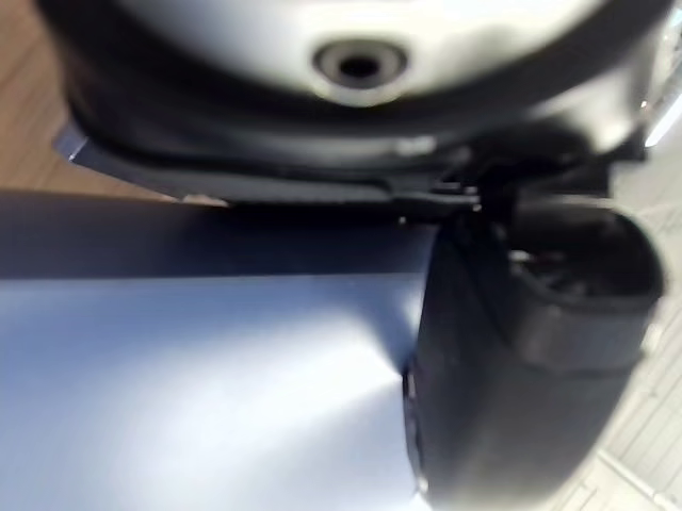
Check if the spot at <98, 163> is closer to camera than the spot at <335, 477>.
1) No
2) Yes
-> 1
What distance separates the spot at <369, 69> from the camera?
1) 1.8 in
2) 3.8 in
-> 1
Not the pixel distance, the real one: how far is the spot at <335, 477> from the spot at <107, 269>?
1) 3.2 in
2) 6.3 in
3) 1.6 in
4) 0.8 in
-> 1
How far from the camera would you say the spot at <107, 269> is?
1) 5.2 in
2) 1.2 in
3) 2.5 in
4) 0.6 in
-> 3
